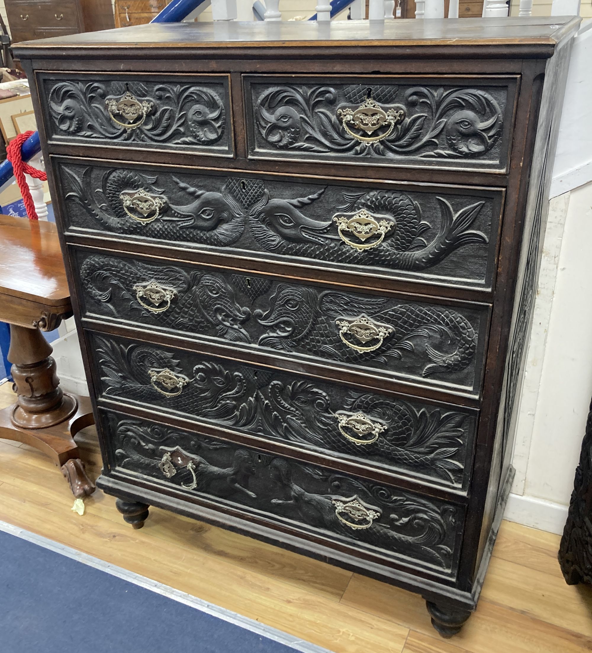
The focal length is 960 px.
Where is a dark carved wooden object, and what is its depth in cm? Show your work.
Position in the image: (312, 273)
Endpoints: (239, 27), (444, 635)
Apparent size = sqrt((444 - 239)**2 + (635 - 27)**2) = 642 px
True size ~ 132.3 cm
Depth = focal length * true size / apparent size = 960 * 132.3 / 642 = 197.8 cm
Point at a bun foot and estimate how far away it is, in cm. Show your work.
Position in the image: (447, 618)
Endpoints: (427, 610), (463, 625)
Apparent size = sqrt((463 - 427)**2 + (625 - 610)**2) = 39 px
True size ~ 8.7 cm
Depth = focal length * true size / apparent size = 960 * 8.7 / 39 = 214.2 cm
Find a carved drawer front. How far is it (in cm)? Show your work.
Position in the image: (294, 218)
Endpoints: (62, 195), (497, 241)
Apparent size = sqrt((497 - 62)**2 + (241 - 195)**2) = 437 px
True size ~ 86.8 cm
Depth = focal length * true size / apparent size = 960 * 86.8 / 437 = 190.7 cm
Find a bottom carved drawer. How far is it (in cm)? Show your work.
Position in the image: (291, 493)
Endpoints: (103, 433), (458, 545)
Apparent size = sqrt((458 - 103)**2 + (545 - 433)**2) = 372 px
True size ~ 85.5 cm
Depth = focal length * true size / apparent size = 960 * 85.5 / 372 = 220.6 cm
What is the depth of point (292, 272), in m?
1.952
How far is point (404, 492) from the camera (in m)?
2.057
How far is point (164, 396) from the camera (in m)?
2.253
